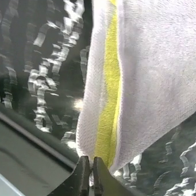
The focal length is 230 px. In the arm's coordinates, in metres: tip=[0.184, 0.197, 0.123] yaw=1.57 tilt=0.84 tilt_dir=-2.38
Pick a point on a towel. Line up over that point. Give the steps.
Towel: pixel (172, 60)
Spot straight below the gripper: (135, 136)
Gap right in the picture: about 0.015 m
Gap up in the picture: about 0.063 m
Picture right, in the arm's axes = (cos(yaw), sin(yaw)) = (cos(1.57), sin(1.57)) = (0.001, 1.000)
Picture up, in the arm's axes = (-sin(yaw), cos(yaw)) = (-1.000, 0.001)
Move = gap right * picture right + gap up * picture up = 0.015 * (0.001, 1.000) + 0.063 * (-1.000, 0.001) = (-0.063, 0.015) m
Goal = tip + move = (0.184, 0.197) + (-0.063, 0.015) = (0.121, 0.212) m
Length of the move = sqrt((-0.063)^2 + 0.015^2) = 0.065 m
Lined up before moving (within 0.02 m)? 0.065 >= 0.02, so no
